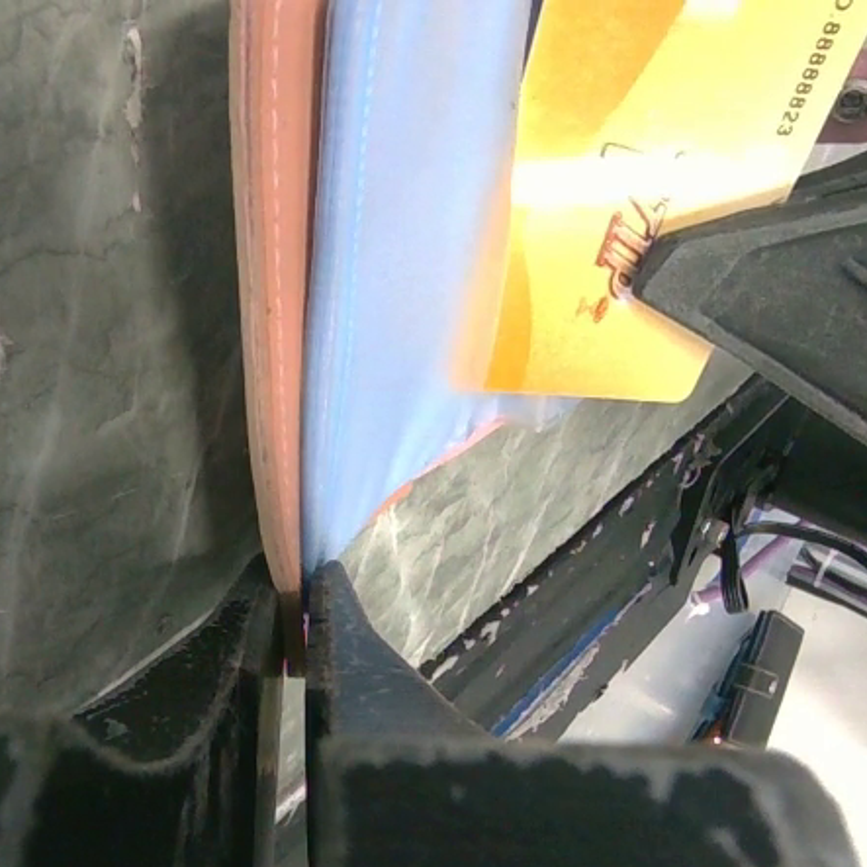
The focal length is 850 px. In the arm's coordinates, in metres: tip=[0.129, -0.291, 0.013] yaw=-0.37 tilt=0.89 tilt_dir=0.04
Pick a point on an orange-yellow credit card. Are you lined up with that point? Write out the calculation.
Orange-yellow credit card: pixel (682, 89)
Going straight down, the gripper lands at: (266, 552)
Error right in the picture ≈ 0.063 m
Error up in the picture ≈ 0.075 m
Picture right, in the arm's axes = (cos(yaw), sin(yaw)) = (cos(-0.37), sin(-0.37)) = (0.932, -0.362)
Picture up, in the arm's axes = (-sin(yaw), cos(yaw)) = (0.362, 0.932)
Move = error right × picture right + error up × picture up = 0.063 × (0.932, -0.362) + 0.075 × (0.362, 0.932) = (0.086, 0.047) m
Target = tip + move = (0.129, -0.291) + (0.086, 0.047) = (0.215, -0.244) m
Length of the move = √(0.086² + 0.047²) = 0.098 m
Lined up (within 0.02 m)? 0.098 ≥ 0.02, so no
